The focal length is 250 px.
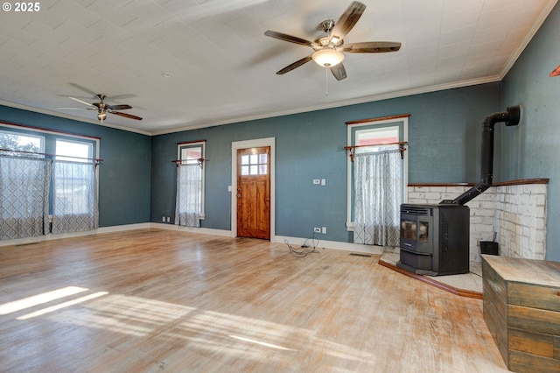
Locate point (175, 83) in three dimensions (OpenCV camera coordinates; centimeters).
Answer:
(-172, -169, 418)

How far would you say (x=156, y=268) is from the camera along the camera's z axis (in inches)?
146

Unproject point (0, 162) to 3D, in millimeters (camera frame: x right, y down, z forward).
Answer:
(-5419, -466, 4922)

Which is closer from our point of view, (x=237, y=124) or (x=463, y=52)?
(x=463, y=52)

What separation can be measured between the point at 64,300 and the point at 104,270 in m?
1.05

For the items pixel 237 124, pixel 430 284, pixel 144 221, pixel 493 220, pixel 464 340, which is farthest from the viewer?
pixel 144 221

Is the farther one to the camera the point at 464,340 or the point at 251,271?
the point at 251,271

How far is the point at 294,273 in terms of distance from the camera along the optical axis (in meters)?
3.50

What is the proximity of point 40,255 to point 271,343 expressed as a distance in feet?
15.7

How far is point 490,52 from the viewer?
321cm

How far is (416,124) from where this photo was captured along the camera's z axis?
438 centimetres

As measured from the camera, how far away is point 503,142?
363 cm

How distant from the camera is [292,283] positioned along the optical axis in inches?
123

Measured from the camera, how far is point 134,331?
2.04m

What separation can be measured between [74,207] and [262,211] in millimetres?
4426

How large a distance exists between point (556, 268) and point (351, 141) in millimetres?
3460

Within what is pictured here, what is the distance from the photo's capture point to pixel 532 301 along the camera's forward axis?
61.5 inches

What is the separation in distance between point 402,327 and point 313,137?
3918mm

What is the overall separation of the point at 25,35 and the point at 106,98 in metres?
2.03

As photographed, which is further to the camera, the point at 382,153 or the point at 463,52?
the point at 382,153

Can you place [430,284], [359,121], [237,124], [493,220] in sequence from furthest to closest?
[237,124]
[359,121]
[493,220]
[430,284]

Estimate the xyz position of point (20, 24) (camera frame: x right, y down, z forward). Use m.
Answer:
(-2.69, -1.68, 2.63)

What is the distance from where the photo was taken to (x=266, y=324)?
2.15 m
